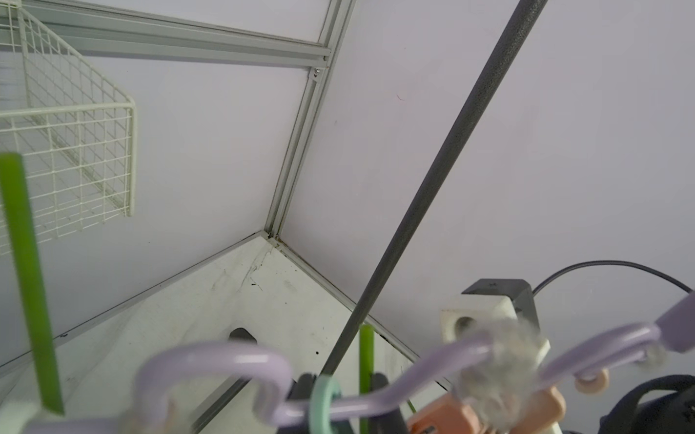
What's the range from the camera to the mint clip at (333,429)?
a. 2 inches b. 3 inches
b. 3 inches
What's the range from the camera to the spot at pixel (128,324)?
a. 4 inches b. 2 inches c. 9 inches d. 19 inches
d. 19 inches
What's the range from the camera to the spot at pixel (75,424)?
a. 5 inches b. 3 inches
b. 3 inches
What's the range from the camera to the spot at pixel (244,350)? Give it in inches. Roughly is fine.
3 inches
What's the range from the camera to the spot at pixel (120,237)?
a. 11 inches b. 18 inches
b. 18 inches
